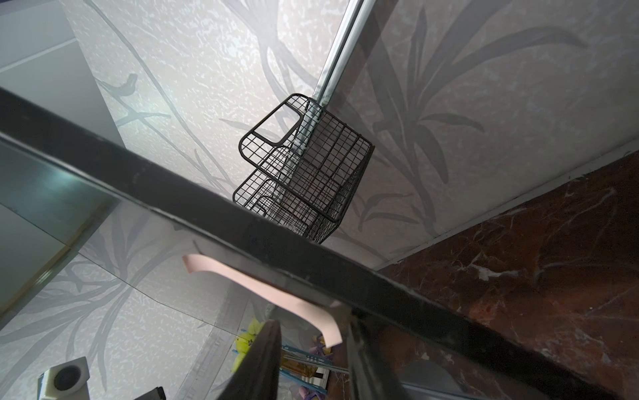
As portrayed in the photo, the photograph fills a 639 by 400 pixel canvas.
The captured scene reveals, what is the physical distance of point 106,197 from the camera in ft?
0.247

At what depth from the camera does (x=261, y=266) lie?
7.9 cm

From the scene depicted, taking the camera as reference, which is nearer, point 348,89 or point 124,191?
point 124,191

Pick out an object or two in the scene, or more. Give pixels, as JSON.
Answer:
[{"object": "black wire basket", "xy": [304, 173]}, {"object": "note", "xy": [263, 289]}]

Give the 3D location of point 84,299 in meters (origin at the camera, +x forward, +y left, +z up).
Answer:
(0.746, 0.758, -0.304)

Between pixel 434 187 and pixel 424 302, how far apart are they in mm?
442

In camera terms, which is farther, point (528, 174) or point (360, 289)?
point (528, 174)

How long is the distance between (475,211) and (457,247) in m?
0.082

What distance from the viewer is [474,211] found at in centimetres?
47.4

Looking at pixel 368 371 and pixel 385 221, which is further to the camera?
pixel 385 221

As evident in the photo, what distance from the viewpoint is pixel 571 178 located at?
338mm

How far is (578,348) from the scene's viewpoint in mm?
247

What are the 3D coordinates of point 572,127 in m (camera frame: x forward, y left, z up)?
(0.317, -0.369, 0.097)

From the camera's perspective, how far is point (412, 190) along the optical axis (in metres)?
0.498

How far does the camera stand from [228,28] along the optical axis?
1.260 ft

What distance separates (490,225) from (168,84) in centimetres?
73.0

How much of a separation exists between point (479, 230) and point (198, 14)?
2.064 ft

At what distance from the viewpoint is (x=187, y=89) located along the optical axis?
50.7 cm
